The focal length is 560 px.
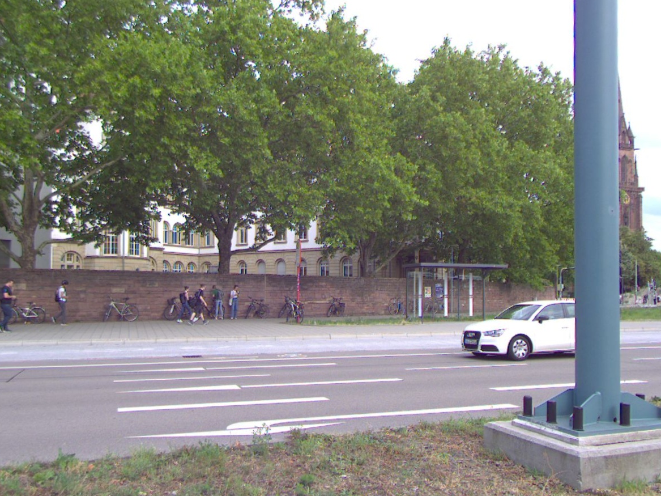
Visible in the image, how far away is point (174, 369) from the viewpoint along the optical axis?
1094 cm

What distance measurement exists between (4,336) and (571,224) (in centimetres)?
1655

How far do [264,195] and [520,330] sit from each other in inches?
530

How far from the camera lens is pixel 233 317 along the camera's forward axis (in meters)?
24.5

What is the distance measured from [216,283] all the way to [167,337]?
31.8 ft

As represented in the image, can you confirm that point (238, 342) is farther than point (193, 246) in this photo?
No

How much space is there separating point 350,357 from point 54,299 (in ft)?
46.0

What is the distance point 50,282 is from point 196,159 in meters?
8.74

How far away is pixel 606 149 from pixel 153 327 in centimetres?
1724

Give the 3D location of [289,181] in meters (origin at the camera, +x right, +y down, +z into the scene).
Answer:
(-1.87, -2.83, 24.70)

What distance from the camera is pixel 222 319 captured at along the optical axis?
23854 mm

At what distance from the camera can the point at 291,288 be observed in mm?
30304

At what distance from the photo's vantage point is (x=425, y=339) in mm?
18480

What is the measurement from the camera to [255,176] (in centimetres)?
2423

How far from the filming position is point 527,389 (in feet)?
27.9

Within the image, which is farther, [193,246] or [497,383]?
[193,246]

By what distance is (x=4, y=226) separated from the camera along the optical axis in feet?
86.4

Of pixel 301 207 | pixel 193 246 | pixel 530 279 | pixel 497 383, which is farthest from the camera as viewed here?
pixel 193 246

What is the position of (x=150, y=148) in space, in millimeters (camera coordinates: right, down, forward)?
(-6414, -3409, 19526)

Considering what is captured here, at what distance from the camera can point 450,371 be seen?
10.8 m

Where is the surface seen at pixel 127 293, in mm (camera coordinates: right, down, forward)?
(-9225, 1985, 24489)

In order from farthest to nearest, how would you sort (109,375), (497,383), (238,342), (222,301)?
(222,301), (238,342), (109,375), (497,383)

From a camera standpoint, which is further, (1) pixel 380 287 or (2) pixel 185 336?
(1) pixel 380 287
